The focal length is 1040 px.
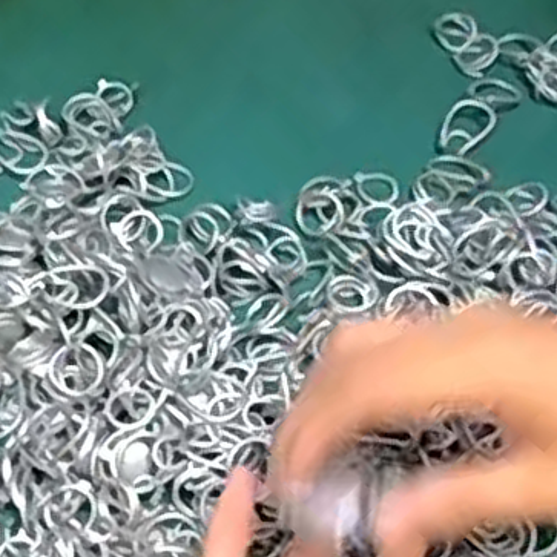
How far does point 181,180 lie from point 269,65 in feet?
0.349

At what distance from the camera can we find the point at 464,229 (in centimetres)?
47.9

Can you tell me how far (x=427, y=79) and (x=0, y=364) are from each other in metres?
0.283

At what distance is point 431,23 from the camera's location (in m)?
0.590

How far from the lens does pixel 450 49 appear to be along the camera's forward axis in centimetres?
57.9

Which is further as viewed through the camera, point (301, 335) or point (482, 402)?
point (301, 335)

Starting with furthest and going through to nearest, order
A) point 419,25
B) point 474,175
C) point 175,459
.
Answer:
point 419,25, point 474,175, point 175,459

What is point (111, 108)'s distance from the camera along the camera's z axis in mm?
527

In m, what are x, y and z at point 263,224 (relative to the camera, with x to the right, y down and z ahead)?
(-0.008, -0.025, 0.491)

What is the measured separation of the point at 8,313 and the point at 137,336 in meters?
0.055

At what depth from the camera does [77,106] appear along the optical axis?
1.722ft

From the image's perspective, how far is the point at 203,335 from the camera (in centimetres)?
44.2

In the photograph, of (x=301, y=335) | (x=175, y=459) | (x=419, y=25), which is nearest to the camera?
(x=175, y=459)

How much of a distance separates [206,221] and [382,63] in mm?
159

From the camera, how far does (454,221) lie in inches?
18.94

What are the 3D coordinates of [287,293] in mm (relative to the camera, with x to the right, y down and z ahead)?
(4, 7, 469)

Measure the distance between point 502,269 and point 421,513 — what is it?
0.650 ft

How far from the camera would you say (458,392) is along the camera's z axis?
0.291 meters

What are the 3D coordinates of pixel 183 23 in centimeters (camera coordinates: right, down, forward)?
(-5.4, -14.5, 59.1)

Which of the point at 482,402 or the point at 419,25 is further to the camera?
the point at 419,25

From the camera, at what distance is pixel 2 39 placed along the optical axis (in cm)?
57.3

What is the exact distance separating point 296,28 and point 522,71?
0.125 metres
